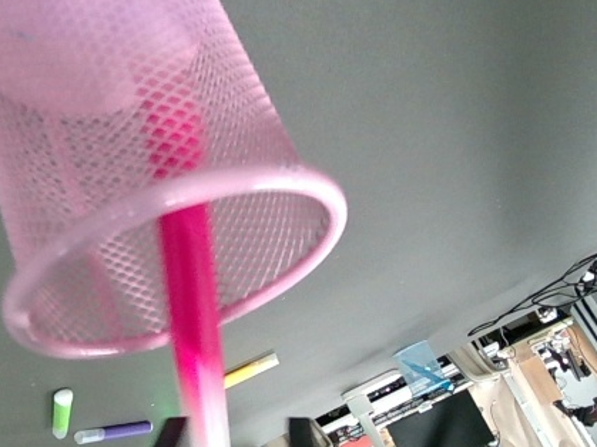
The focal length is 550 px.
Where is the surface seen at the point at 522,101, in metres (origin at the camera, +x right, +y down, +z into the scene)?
(0.142, -0.077, 0.362)

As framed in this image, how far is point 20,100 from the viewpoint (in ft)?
0.395

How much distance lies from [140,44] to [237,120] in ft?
0.087

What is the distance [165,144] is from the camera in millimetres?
109

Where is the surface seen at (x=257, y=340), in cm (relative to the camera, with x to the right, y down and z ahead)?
(-4.6, 12.9, 59.6)

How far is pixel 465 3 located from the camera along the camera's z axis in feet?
0.825

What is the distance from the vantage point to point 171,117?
113mm

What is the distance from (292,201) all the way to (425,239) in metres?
0.387

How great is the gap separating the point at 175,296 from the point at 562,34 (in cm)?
27.6

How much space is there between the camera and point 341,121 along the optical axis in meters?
0.290

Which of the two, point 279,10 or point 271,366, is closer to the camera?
point 279,10

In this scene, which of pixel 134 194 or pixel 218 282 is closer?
pixel 134 194

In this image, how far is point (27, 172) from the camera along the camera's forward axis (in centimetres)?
11.4

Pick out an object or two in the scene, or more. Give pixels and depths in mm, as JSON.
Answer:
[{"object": "marker", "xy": [188, 303], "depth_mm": 131}, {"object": "cup", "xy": [73, 131], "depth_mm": 113}]

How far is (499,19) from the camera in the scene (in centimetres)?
27.4

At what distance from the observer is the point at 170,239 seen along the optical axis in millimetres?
124

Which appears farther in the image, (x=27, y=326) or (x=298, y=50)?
(x=298, y=50)

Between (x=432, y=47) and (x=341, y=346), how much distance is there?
2.038 ft
